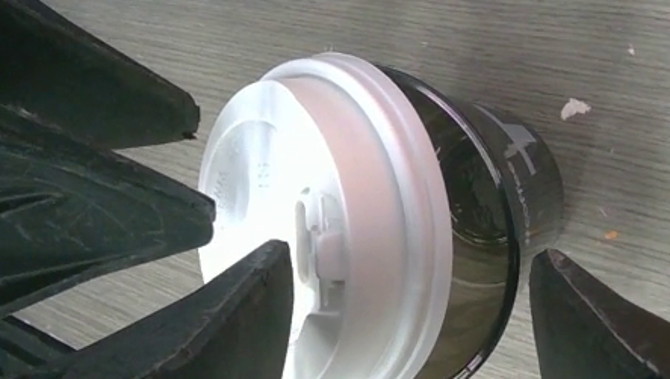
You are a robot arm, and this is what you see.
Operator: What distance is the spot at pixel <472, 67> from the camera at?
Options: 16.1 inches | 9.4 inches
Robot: 9.4 inches
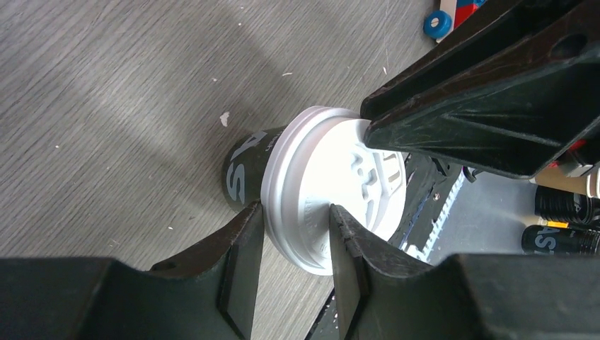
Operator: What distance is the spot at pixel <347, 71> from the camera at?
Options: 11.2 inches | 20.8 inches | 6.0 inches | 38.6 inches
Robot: 11.2 inches
